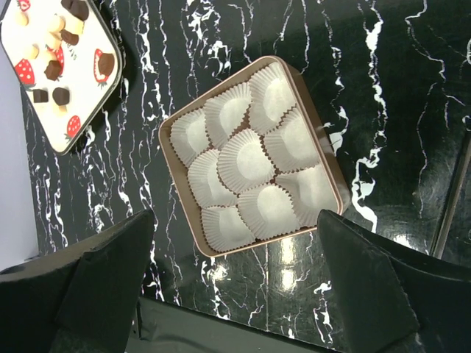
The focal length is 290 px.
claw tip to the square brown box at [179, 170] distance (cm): 23.9
